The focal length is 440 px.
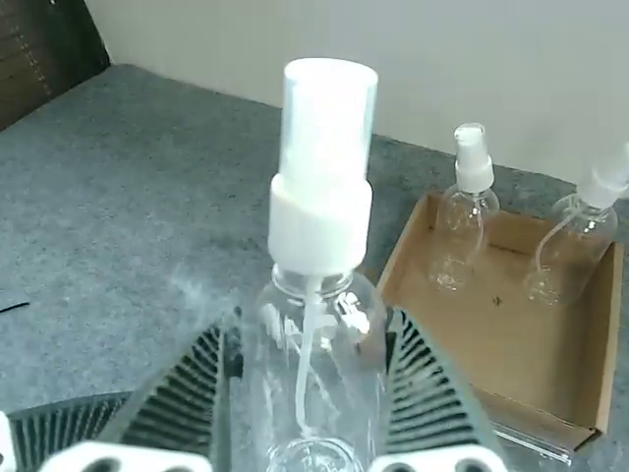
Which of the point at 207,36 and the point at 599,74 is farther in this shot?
the point at 207,36

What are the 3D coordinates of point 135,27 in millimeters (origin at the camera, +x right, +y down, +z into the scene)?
(-255, -281, 596)

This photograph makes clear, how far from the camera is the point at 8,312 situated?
1.259 feet

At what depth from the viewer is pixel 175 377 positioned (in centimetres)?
9.4

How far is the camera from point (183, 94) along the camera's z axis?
596mm

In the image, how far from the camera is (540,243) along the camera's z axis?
33.6 centimetres

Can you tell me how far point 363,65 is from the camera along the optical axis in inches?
17.89

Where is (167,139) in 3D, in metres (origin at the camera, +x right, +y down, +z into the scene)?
(-0.189, -0.117, 0.533)

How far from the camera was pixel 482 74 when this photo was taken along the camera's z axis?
1.308ft

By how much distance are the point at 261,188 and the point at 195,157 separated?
0.10 meters

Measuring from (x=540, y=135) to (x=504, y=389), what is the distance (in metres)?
0.24

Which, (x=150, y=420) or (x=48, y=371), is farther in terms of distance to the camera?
(x=48, y=371)

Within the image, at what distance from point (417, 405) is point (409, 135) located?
1.400 feet

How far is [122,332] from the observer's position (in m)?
0.36

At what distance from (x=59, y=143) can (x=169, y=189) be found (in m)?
0.19

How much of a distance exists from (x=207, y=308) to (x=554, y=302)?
0.28 m

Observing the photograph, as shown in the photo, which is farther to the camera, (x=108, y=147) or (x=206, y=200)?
(x=108, y=147)

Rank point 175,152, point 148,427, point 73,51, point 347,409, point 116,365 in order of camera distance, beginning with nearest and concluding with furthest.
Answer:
point 148,427
point 347,409
point 116,365
point 175,152
point 73,51

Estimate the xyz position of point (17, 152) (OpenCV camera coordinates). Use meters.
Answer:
(-0.375, -0.102, 0.540)

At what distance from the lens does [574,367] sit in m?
0.31

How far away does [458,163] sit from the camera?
0.27 m

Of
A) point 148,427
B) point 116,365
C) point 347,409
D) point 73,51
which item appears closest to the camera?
point 148,427

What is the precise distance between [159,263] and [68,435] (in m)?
0.28
